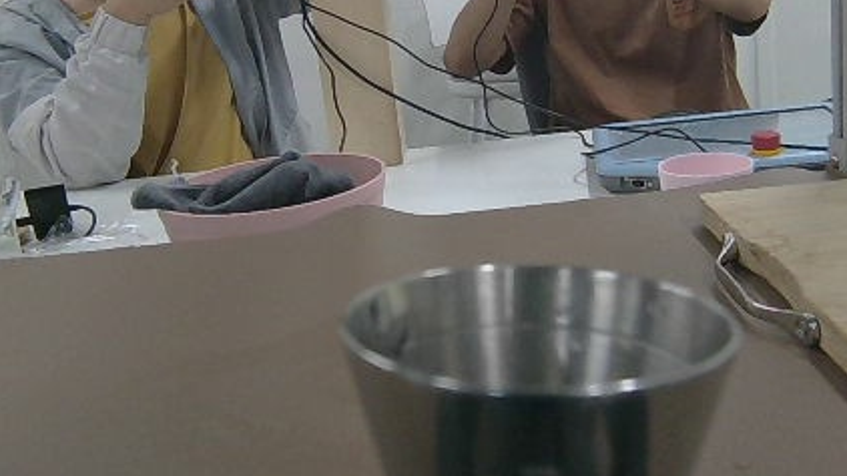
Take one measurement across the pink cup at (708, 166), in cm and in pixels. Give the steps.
Real size ≈ 7.5 cm
Edge pixels: (660, 174), (753, 160)
Apparent size = √((753 - 660)² + (174 - 160)²) = 94 px
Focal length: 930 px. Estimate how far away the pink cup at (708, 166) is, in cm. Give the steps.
Distance from the camera = focal length × real size / apparent size = 930 × 7.5 / 94 = 74.2 cm
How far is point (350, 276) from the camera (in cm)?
52.9
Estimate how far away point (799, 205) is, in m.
0.512
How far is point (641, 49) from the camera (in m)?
1.632
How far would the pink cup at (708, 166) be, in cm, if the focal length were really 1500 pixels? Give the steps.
Distance from the camera = focal length × real size / apparent size = 1500 × 7.5 / 94 = 119.7 cm
